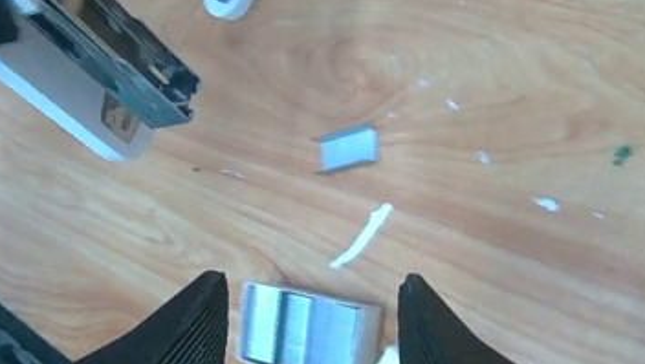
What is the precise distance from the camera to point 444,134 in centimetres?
24.8

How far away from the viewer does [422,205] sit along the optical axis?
251 mm

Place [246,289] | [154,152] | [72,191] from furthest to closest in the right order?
[72,191]
[154,152]
[246,289]

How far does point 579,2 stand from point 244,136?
0.487ft

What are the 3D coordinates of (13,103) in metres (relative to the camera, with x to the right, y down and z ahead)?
(-0.189, -0.048, 0.488)

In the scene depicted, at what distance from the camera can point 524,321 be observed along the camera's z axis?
0.221 metres

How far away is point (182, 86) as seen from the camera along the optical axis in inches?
8.34

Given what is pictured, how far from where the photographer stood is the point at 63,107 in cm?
19.9

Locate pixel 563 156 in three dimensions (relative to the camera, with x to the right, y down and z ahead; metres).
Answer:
(0.067, -0.007, 0.217)

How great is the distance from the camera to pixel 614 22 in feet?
0.688

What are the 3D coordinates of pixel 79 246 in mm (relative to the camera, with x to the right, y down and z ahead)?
(-125, 33, 411)

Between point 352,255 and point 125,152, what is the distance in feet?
0.297

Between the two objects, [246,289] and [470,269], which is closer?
[470,269]

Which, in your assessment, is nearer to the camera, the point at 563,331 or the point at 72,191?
the point at 563,331

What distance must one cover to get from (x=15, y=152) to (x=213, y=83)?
0.198 metres

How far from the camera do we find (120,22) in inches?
7.70

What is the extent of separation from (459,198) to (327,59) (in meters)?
0.080

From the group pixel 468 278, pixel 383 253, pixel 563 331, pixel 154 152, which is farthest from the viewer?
pixel 154 152

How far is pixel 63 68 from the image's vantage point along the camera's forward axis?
0.192 m

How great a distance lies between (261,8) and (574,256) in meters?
0.169

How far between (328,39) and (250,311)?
10.4cm

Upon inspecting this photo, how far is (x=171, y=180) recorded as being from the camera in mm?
355

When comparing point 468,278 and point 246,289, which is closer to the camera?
point 468,278
